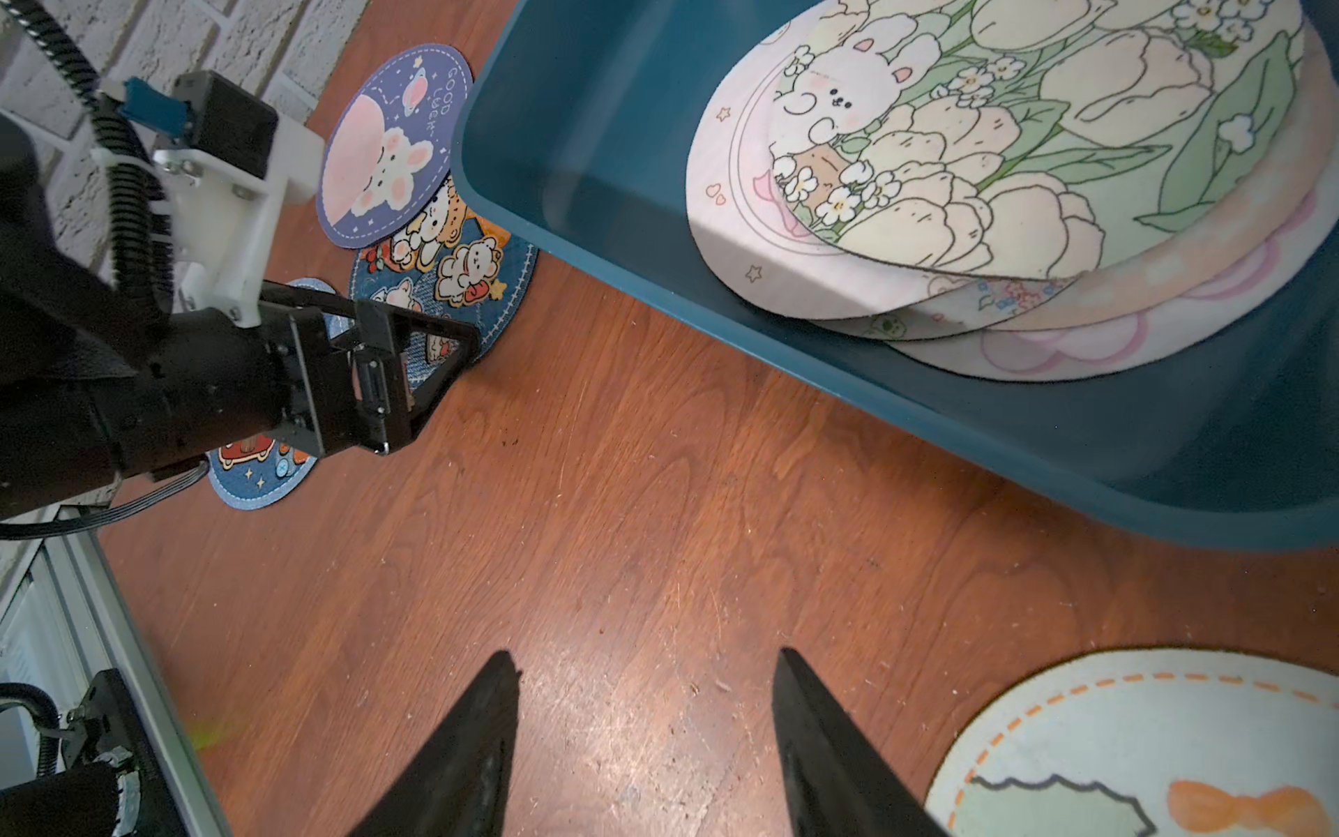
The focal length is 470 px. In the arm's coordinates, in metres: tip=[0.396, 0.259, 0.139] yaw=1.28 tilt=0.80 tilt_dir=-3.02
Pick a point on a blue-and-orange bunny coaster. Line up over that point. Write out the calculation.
Blue-and-orange bunny coaster: pixel (453, 268)
Going straight down, the gripper lands at: (761, 606)
Offset right in the picture ≈ -0.199 m
Offset up in the picture ≈ 0.195 m
Picture right, in the arm's axes = (cos(yaw), sin(yaw)) = (cos(1.28), sin(1.28)) = (0.287, 0.958)
Picture up, in the arm's axes = (-sin(yaw), cos(yaw)) = (-0.958, 0.287)
Move = offset right × picture right + offset up × picture up = -0.199 × (0.287, 0.958) + 0.195 × (-0.958, 0.287) = (-0.244, -0.135) m
Goal = tip + move = (0.396, 0.259) + (-0.244, -0.135) = (0.152, 0.124) m
Length of the move = √((-0.244)² + (-0.135)²) = 0.279 m
Already lined up (within 0.02 m)? 0.279 ≥ 0.02, so no
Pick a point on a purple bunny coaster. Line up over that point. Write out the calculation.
Purple bunny coaster: pixel (388, 155)
Going straight down, the gripper lands at: (761, 606)
Offset right in the picture ≈ -0.281 m
Offset up in the picture ≈ 0.306 m
Picture right, in the arm's axes = (cos(yaw), sin(yaw)) = (cos(1.28), sin(1.28)) = (0.287, 0.958)
Picture up, in the arm's axes = (-sin(yaw), cos(yaw)) = (-0.958, 0.287)
Move = offset right × picture right + offset up × picture up = -0.281 × (0.287, 0.958) + 0.306 × (-0.958, 0.287) = (-0.374, -0.181) m
Goal = tip + move = (0.396, 0.259) + (-0.374, -0.181) = (0.022, 0.078) m
Length of the move = √((-0.374)² + (-0.181)²) = 0.415 m
Already lined up (within 0.02 m)? 0.415 ≥ 0.02, so no
